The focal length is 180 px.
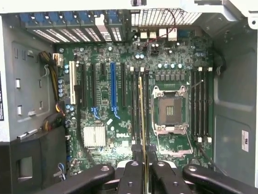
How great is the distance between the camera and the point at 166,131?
37.5 cm

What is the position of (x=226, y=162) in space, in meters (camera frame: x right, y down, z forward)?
(0.183, 0.122, 0.332)

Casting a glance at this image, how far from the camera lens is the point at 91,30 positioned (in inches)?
11.44

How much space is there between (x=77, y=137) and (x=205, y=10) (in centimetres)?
32.8

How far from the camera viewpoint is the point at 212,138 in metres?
0.378

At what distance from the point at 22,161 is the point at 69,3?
221 mm

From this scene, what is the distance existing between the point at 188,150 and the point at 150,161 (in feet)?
0.762

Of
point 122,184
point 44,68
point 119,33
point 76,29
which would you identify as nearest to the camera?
point 122,184

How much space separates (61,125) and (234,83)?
326 millimetres

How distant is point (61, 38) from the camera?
1.100ft

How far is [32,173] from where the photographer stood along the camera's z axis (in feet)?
0.864

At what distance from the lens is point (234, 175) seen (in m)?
0.307

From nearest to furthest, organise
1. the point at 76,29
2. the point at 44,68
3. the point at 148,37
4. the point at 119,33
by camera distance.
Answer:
the point at 76,29, the point at 119,33, the point at 44,68, the point at 148,37

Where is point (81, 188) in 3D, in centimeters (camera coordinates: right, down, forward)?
(-2.2, 4.3, 8.6)

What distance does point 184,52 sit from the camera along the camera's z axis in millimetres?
370

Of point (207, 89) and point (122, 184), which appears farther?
point (207, 89)

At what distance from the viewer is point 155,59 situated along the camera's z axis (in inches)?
14.67

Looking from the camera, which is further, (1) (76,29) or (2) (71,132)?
(2) (71,132)

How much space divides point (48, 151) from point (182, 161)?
0.262 metres

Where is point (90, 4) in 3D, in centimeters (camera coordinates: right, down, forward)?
(-4.8, -11.3, 22.1)

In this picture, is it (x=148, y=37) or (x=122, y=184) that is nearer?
(x=122, y=184)

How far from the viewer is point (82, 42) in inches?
14.40

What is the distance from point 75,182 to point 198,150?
1.143ft
